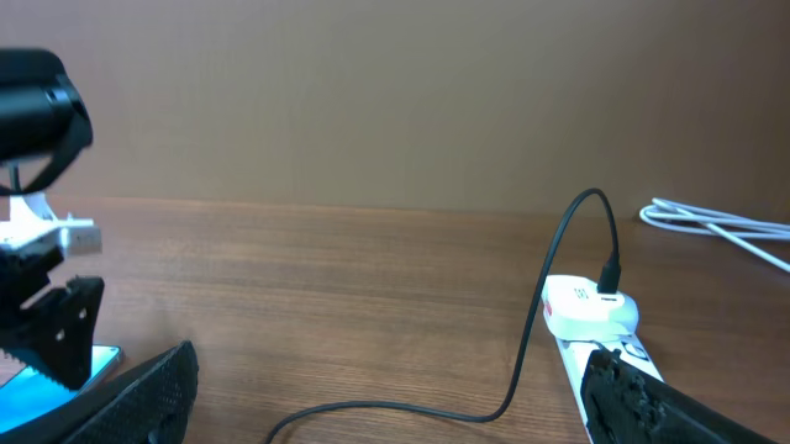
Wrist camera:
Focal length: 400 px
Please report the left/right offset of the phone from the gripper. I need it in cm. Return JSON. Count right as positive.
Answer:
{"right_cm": -27.7}
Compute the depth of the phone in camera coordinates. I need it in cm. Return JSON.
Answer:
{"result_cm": 30.8}
